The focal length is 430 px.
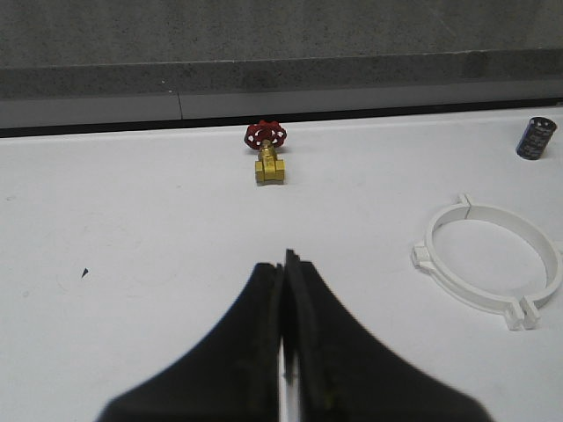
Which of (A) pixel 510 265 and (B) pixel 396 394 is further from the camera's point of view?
(A) pixel 510 265

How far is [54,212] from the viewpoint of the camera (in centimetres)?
47.0

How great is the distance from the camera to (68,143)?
558mm

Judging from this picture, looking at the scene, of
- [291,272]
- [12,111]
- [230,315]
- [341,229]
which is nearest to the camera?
[230,315]

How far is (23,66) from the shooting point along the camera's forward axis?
506 millimetres

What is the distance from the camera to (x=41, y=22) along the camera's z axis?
59.4 centimetres

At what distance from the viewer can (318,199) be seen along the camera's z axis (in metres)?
0.491

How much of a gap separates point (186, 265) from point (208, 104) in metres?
0.240

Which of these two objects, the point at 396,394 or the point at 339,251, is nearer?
the point at 396,394

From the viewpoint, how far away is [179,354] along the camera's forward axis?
36.0 cm

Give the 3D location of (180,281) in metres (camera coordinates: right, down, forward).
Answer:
(-0.096, 0.085, 0.407)

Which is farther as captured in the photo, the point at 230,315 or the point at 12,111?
the point at 12,111

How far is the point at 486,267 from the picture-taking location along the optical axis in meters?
0.423

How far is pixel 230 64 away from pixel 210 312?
30.0 cm

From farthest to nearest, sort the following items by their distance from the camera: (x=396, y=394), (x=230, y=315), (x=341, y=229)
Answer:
(x=341, y=229) → (x=230, y=315) → (x=396, y=394)

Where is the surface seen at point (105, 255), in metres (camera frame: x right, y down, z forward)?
(-0.175, 0.063, 0.429)

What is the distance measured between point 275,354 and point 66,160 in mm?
529

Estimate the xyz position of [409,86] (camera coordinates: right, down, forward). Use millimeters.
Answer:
(172, -142, 584)

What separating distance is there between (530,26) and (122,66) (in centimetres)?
53.5

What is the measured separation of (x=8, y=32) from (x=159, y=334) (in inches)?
18.14

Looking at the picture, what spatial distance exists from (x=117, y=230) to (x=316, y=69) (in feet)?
1.001

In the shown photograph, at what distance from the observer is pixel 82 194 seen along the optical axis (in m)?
0.490

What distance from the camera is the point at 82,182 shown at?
1.659 ft
